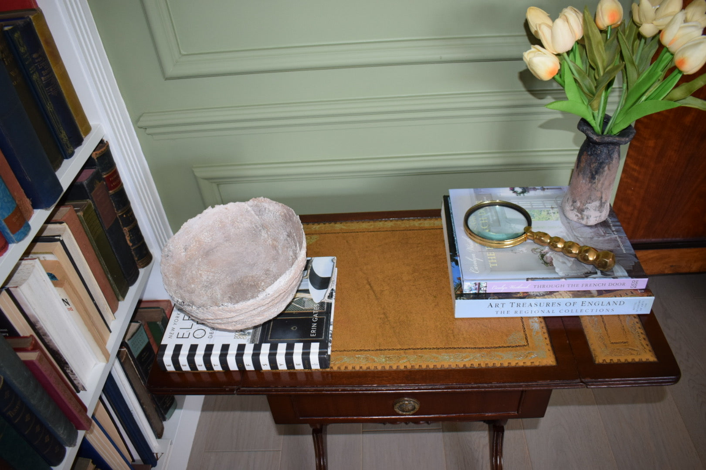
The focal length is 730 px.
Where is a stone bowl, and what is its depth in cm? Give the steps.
Pixel: (235, 263)
Edges: (170, 294), (303, 231)
Apparent size = √((303 − 170)² + (294 − 231)²) = 147 px
Physical size ≈ 22.0 cm
Distance = focal length × physical size / apparent size = 730 × 22.0 / 147 = 109.3 cm
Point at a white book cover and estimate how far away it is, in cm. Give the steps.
Pixel: (535, 256)
Edges: (453, 232), (641, 266)
Apparent size = √((641 − 453)² + (266 − 232)²) = 191 px
Physical size ≈ 27.3 cm
Distance = focal length × physical size / apparent size = 730 × 27.3 / 191 = 104.3 cm
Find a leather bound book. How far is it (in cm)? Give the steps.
Pixel: (60, 72)
Edges: (35, 11), (87, 134)
Apparent size = √((87 − 35)² + (134 − 11)²) = 134 px
Physical size ≈ 19.3 cm
Distance = focal length × physical size / apparent size = 730 × 19.3 / 134 = 105.1 cm
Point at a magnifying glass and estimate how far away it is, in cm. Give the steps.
Pixel: (520, 230)
Edges: (466, 213), (614, 263)
Apparent size = √((614 − 466)² + (263 − 213)²) = 156 px
Physical size ≈ 23.1 cm
Distance = focal length × physical size / apparent size = 730 × 23.1 / 156 = 108.1 cm
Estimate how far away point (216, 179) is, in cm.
131.5
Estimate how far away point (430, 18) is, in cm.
113.5
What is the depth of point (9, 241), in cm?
89.2
